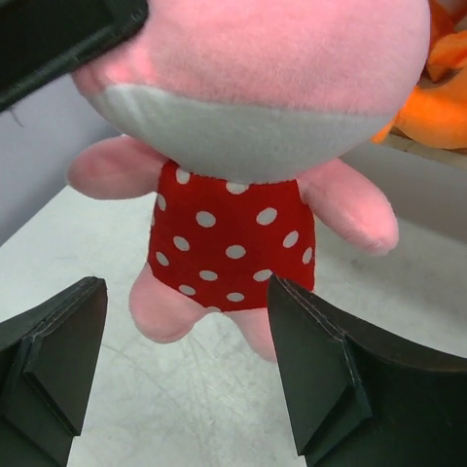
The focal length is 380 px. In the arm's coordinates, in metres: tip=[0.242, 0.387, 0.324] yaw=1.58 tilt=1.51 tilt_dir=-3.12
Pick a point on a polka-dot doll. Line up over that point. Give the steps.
Polka-dot doll: at (237, 99)
Spot straight below the gripper: (257, 427)
Offset right in the picture ≈ 0.033 m, after correcting for the viewing angle (in raw pixels, the point is left of the landing spot)
Offset up in the picture ≈ 0.023 m
Picture right, in the arm's axes = (cos(yaw), sin(yaw)) = (cos(1.58), sin(1.58)) = (-0.009, 1.000)
Picture up, in the arm's axes = (-sin(yaw), cos(yaw)) = (-1.000, -0.009)
Move = offset right × picture right + offset up × picture up = 0.033 × (-0.009, 1.000) + 0.023 × (-1.000, -0.009) = (-0.023, 0.033) m
Goal = tip + move = (0.242, 0.387) + (-0.023, 0.033) = (0.219, 0.420) m
Distance to move = √((-0.023)² + 0.033²) = 0.040 m
Lined up before moving (within 0.02 m)? 0.040 ≥ 0.02, so no
